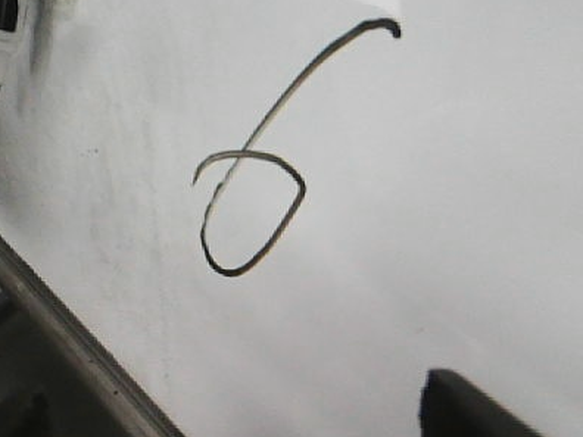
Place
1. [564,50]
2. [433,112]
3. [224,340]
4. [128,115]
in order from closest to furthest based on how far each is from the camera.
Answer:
1. [564,50]
2. [433,112]
3. [224,340]
4. [128,115]

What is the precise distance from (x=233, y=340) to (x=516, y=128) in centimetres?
12.3

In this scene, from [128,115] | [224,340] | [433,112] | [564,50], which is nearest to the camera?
[564,50]

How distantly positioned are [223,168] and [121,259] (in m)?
0.070

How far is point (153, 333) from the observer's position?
0.929 ft

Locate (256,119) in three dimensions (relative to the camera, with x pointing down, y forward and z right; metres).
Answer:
(-0.033, 0.240, -0.012)

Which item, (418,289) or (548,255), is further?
(418,289)

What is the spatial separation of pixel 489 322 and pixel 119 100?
6.50 inches

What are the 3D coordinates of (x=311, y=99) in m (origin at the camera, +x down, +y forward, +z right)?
(-0.037, 0.226, 0.006)

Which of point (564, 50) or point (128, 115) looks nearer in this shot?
point (564, 50)

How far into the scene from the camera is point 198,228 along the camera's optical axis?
0.860 ft

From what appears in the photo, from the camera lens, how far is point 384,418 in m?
0.220

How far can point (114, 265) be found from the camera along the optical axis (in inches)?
11.62

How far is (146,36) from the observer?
269mm

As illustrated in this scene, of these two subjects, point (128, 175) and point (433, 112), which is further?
point (128, 175)

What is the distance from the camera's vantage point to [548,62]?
182 millimetres

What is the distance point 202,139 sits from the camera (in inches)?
10.09

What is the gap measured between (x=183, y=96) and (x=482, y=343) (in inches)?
5.29

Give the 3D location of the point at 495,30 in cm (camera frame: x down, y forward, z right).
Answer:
(-4.8, 19.0, 5.1)

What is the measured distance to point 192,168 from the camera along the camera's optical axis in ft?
0.856

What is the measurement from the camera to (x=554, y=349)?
0.188 meters

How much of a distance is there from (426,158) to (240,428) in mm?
121
